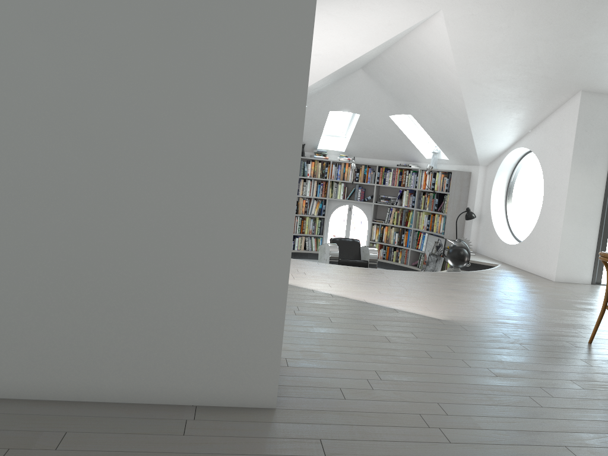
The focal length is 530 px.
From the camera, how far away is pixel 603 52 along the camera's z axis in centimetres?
589

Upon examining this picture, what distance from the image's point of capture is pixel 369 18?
551 cm

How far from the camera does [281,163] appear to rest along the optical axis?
2.34 meters

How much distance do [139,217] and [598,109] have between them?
638cm

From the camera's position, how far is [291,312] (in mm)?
4093

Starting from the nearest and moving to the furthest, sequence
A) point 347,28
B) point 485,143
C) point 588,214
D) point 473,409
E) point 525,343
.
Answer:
point 473,409 → point 525,343 → point 347,28 → point 588,214 → point 485,143

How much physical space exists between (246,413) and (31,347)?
98 cm

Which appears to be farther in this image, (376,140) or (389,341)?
(376,140)

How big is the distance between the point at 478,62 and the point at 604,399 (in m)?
4.27

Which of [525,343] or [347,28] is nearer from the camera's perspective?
[525,343]

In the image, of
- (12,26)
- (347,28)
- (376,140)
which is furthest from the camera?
(376,140)

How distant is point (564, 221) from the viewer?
22.2ft

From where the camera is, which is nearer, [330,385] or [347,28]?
[330,385]

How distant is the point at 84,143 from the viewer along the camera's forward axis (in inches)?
87.7

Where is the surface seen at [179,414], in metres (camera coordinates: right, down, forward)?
(-0.54, 0.88, 2.30)

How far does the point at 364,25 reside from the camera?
5.62 m

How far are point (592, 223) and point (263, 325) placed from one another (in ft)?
19.4

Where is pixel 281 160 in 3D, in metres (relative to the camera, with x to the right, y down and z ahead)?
(-0.10, -0.23, 2.34)

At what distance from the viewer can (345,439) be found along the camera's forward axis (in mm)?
2229

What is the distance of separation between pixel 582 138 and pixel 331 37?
11.4 feet

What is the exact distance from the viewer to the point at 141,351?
7.68 ft

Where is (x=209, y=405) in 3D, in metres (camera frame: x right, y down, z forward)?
(-0.43, 0.88, 2.40)

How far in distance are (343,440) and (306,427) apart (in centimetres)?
18
